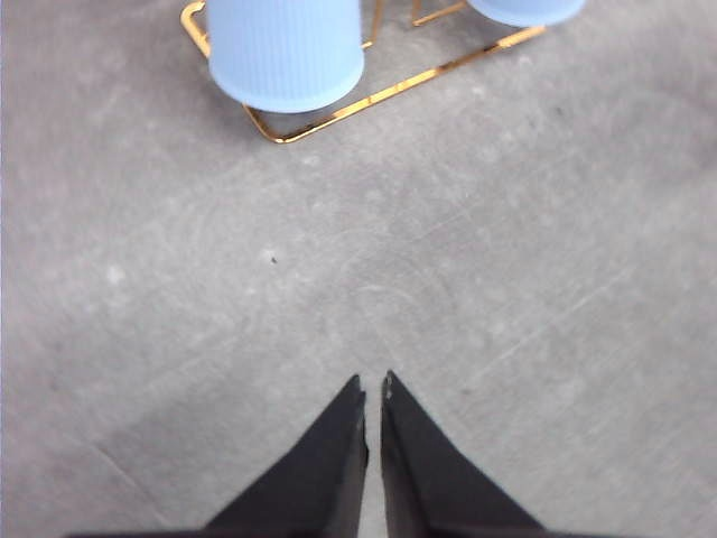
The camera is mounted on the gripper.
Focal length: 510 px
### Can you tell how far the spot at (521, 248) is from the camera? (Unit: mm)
297

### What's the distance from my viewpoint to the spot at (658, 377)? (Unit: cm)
27.1

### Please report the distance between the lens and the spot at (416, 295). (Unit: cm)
27.8

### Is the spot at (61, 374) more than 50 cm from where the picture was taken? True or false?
False.

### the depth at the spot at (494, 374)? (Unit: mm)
263

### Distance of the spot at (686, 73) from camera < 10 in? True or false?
False.

